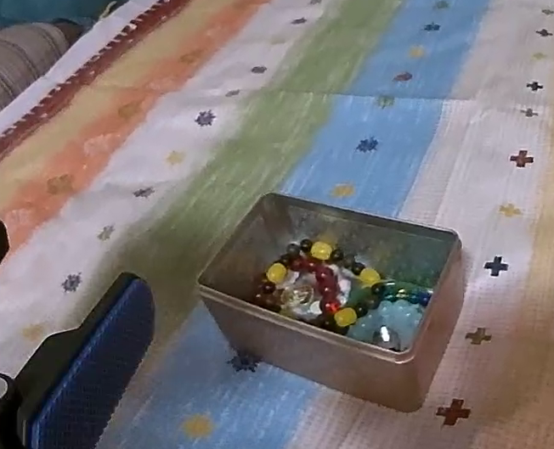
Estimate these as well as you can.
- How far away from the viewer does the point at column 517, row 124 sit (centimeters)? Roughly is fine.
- I'd say 43 cm.
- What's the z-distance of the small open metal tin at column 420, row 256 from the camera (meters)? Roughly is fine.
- The depth is 0.33 m.
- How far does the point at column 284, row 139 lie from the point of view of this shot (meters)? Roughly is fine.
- Roughly 0.51 m from the viewpoint.
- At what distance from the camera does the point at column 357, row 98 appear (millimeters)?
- It's roughly 524 mm from the lens.
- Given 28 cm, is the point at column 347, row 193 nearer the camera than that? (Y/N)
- N
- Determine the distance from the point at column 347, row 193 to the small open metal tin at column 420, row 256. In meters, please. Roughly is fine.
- 0.13 m
